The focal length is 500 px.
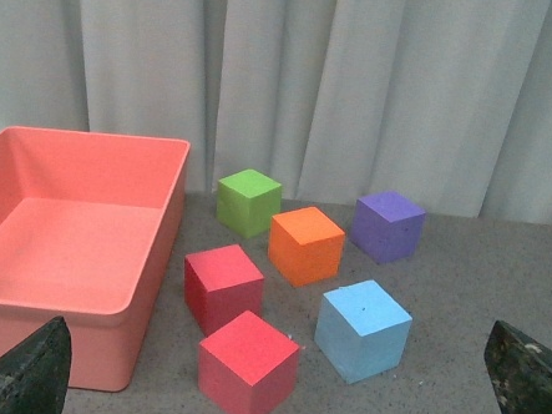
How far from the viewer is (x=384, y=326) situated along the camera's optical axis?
16.94 inches

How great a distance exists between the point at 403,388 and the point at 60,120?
22.87 inches

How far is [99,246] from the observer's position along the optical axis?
1.922 feet

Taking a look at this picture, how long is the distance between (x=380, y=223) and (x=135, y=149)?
12.67 inches

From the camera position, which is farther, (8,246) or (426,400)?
(8,246)

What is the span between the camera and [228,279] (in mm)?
463

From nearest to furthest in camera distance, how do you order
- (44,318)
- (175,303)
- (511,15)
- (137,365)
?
(44,318)
(137,365)
(175,303)
(511,15)

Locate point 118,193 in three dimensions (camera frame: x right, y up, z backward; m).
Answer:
(-0.215, 0.018, -0.667)

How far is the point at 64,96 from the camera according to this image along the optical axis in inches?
27.50

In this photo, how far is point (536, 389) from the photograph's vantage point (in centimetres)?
8.7

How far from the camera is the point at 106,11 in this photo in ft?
2.066

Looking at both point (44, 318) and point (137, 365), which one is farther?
point (137, 365)

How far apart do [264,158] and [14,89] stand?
0.364 meters

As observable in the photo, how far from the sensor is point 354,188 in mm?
743

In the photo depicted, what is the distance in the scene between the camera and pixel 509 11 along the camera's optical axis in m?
0.619

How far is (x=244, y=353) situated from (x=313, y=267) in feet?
0.631

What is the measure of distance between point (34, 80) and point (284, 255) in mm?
429

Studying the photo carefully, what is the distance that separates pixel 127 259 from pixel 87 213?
0.123 metres

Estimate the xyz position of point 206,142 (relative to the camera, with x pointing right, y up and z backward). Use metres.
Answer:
(-0.103, 0.093, -0.729)

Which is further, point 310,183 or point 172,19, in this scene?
point 310,183

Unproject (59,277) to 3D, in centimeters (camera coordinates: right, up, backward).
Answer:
(-24.0, -7.8, -52.6)

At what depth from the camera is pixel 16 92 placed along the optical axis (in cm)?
67.4

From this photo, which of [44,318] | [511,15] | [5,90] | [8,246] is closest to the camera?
[44,318]
